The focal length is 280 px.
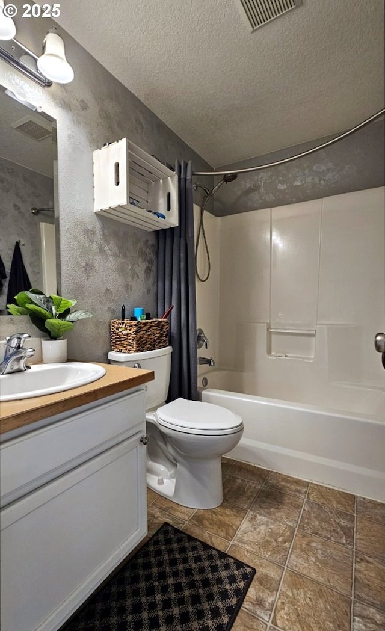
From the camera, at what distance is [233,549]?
118 cm

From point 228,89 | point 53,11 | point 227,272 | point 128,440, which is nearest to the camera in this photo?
point 128,440

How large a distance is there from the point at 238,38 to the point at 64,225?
4.16 ft

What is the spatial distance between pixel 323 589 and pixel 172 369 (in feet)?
3.96

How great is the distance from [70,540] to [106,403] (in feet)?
1.25

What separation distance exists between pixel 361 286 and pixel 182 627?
2108 millimetres

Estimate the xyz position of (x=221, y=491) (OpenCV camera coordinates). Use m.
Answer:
(0.15, 0.92, 1.46)

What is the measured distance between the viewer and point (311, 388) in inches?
86.8

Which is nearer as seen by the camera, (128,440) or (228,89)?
(128,440)

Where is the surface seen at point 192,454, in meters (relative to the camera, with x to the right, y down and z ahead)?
(0.00, 0.67, 1.35)

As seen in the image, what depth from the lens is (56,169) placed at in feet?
4.26

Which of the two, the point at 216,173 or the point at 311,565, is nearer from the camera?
the point at 311,565

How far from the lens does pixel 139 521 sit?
108 cm

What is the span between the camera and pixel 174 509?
1.42m

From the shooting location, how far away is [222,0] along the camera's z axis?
1.23m

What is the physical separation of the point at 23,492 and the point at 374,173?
8.80 ft

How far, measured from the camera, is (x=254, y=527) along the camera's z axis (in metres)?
1.30

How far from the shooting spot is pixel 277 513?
1.39m

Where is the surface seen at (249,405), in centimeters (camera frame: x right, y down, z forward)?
(36, 57, 177)

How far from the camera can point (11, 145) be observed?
3.78ft

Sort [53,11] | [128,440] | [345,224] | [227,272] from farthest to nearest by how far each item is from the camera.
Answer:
[227,272], [345,224], [53,11], [128,440]

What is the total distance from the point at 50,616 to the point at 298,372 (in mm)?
1979

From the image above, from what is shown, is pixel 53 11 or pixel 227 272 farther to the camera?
pixel 227 272
